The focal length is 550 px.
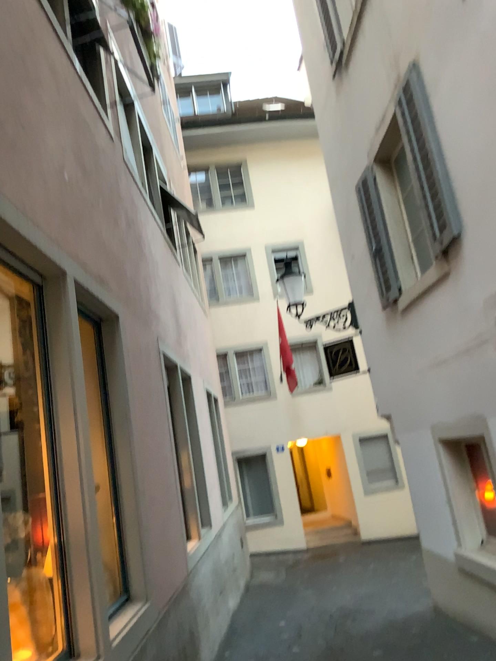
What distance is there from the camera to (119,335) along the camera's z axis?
4203 millimetres

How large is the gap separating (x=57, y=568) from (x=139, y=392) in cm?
162

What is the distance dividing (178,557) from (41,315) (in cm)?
260

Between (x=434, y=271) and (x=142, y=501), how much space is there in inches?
118

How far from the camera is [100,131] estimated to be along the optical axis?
478 cm

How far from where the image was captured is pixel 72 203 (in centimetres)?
350

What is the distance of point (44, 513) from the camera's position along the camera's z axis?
292cm

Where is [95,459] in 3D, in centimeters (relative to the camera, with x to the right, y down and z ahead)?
(-106, 96, 388)

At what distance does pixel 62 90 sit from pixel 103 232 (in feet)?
3.31

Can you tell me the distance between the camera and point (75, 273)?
10.8ft

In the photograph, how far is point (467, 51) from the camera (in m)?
3.70

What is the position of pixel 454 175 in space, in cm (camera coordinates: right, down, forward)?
(156, -111, 412)

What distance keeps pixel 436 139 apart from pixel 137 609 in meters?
3.91

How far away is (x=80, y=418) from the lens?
3.00 meters

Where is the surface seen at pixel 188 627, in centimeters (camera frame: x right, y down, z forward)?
(-47, 246, 446)

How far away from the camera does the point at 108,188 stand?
463 centimetres

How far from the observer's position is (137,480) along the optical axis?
12.8 ft
